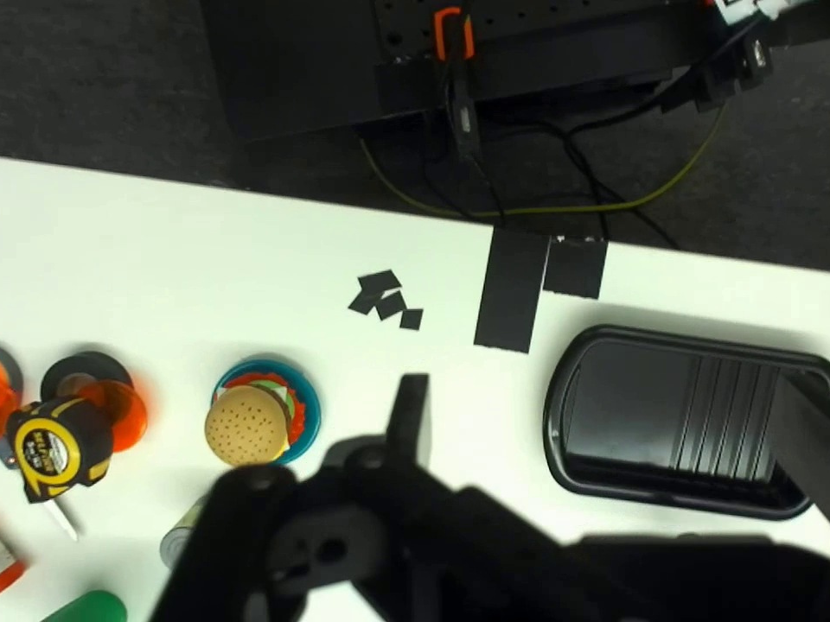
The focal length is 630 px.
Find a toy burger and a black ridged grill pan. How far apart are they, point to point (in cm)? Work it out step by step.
Toy burger: pixel (249, 426), depth ≈ 51.1 cm
Black ridged grill pan: pixel (662, 407), depth ≈ 56.1 cm
Difference across the image ≈ 34.8 cm
Depth difference = 56.1 - 51.1 = 5.0 cm
Distance = √(difference across the image² + depth difference²) = √(34.8² + 5.0²) = 35.2 cm
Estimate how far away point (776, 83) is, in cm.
138.9
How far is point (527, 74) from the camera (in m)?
0.529
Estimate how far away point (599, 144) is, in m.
1.371
